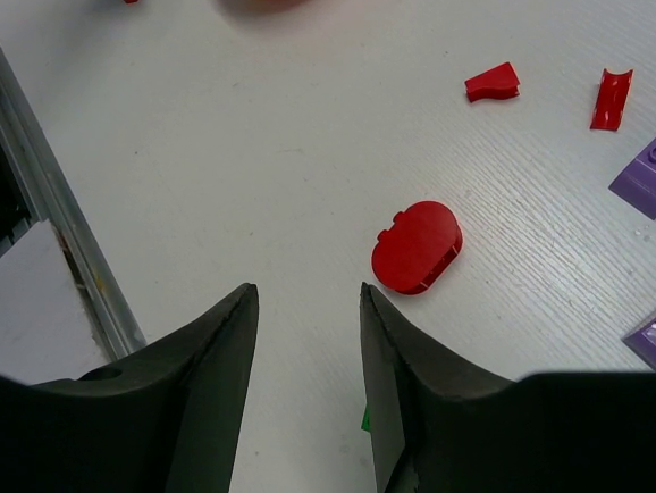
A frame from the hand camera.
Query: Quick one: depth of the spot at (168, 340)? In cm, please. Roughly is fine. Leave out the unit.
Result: 10
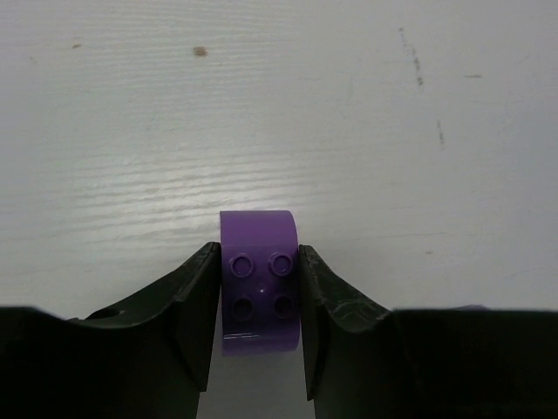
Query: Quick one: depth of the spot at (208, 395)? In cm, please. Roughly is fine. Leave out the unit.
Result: 15
